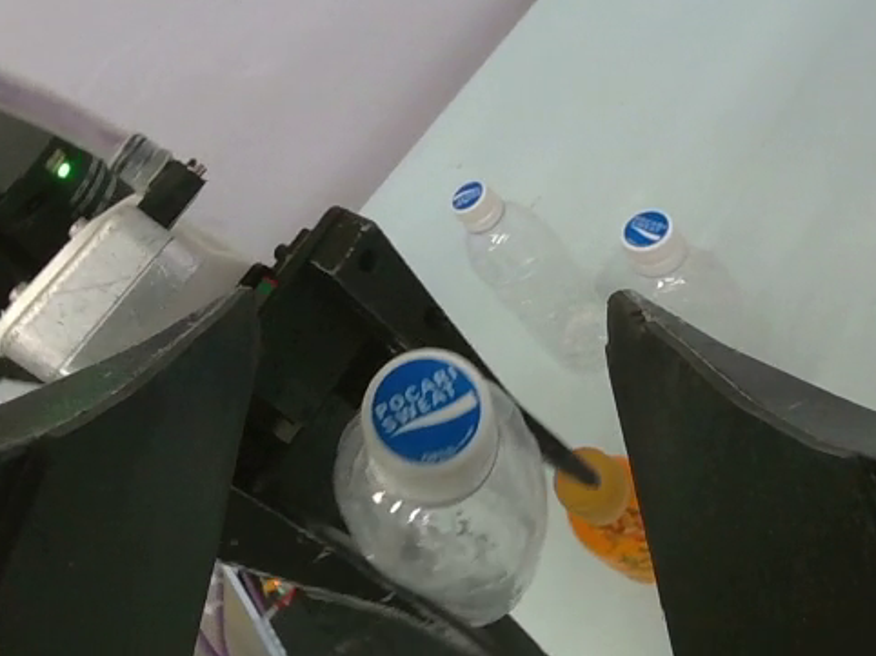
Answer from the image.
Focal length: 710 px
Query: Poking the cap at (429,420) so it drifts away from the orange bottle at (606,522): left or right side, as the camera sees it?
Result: right
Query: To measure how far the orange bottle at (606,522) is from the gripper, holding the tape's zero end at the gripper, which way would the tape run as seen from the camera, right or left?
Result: right
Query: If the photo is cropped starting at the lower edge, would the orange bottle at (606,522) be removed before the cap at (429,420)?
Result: yes
